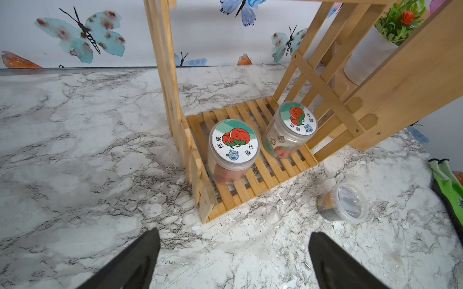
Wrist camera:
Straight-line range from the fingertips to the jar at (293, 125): 24.5 cm.
